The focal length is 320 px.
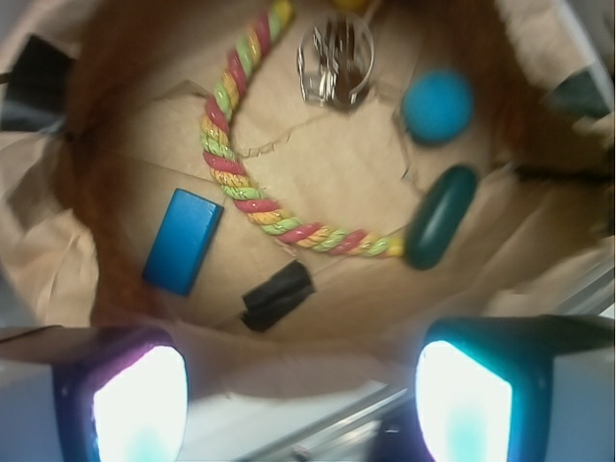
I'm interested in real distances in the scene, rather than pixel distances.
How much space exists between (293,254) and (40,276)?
0.136 m

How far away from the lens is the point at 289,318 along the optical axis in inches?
8.12

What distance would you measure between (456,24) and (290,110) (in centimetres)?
12.0

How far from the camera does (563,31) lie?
4.12 inches

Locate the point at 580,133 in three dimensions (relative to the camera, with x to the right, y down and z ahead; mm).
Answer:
(114, -41, 114)

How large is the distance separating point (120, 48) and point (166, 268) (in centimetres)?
13.6

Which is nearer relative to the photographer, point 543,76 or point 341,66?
point 543,76

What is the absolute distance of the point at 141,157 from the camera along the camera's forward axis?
0.674 ft

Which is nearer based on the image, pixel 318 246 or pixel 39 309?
pixel 39 309

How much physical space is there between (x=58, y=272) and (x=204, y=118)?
118mm

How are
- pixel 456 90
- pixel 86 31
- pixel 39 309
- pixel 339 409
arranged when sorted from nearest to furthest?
pixel 39 309 < pixel 86 31 < pixel 456 90 < pixel 339 409

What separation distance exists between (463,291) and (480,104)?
0.128m

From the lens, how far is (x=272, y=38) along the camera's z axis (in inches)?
7.78

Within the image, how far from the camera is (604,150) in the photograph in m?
0.104

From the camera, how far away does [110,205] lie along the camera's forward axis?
0.206m

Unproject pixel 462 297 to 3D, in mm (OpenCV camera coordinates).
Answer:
(82, 30, 151)

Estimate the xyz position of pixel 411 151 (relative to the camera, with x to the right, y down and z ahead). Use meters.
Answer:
(0.079, -0.056, 0.210)

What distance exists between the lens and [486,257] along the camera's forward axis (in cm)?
16.2

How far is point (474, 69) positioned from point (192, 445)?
0.334 metres

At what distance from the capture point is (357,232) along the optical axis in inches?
8.01

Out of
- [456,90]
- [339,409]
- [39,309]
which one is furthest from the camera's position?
[339,409]

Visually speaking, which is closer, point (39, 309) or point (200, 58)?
point (39, 309)

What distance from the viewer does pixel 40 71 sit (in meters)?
0.115
